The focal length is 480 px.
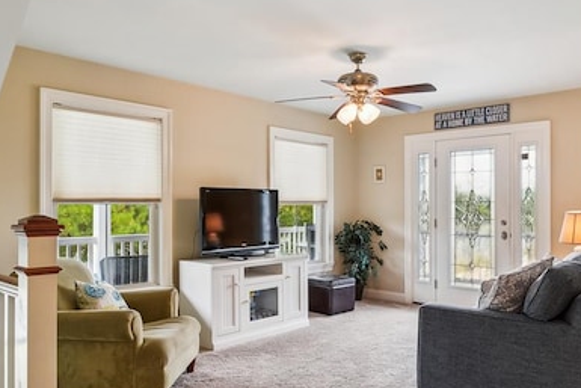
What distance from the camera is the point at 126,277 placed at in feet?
14.8

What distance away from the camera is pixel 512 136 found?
17.1ft

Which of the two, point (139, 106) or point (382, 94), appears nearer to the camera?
point (382, 94)

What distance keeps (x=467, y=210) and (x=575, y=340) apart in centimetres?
336

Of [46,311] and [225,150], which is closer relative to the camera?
[46,311]

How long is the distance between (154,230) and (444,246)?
3371mm

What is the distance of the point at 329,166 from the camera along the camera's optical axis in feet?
20.6

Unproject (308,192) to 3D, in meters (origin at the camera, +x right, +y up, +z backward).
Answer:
(0.24, 0.02, -6.05)

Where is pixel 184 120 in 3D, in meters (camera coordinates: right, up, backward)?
(-1.00, 0.71, -4.82)

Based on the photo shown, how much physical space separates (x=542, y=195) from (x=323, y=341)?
2791mm

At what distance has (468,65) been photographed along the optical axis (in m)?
4.09

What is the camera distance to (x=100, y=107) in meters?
4.21

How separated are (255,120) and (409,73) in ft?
6.08

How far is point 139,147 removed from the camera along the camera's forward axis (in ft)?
14.7

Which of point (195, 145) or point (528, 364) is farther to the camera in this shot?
point (195, 145)

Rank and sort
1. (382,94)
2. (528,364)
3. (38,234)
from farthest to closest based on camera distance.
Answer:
(382,94) > (528,364) > (38,234)

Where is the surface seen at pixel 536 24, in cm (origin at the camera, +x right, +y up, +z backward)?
(167, 115, -317)

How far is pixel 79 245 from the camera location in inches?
172

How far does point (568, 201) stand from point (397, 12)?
10.1ft

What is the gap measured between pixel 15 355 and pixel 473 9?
9.90 ft

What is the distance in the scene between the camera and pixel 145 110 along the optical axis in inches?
177

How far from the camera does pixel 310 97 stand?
16.5 feet

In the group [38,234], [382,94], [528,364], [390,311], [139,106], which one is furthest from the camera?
[390,311]
